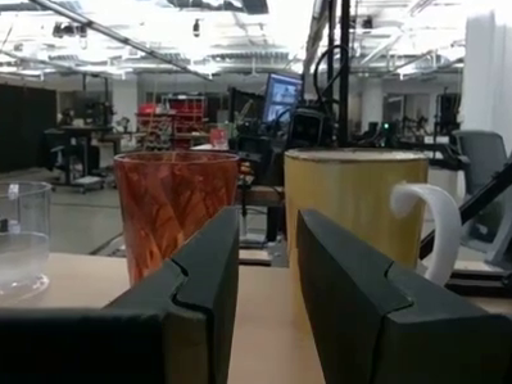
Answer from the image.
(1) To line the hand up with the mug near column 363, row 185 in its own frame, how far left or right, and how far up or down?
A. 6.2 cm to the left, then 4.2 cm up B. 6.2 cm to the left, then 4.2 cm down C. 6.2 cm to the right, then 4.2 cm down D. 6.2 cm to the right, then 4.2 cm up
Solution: C. 6.2 cm to the right, then 4.2 cm down
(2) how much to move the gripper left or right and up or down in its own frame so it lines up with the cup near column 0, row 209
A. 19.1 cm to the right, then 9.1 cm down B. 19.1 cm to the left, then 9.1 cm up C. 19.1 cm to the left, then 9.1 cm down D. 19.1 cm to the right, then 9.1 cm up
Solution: C. 19.1 cm to the left, then 9.1 cm down
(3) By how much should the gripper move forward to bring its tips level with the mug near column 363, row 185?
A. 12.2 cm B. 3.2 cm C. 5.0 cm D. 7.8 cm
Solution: A. 12.2 cm
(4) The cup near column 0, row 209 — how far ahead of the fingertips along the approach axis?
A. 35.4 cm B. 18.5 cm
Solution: B. 18.5 cm
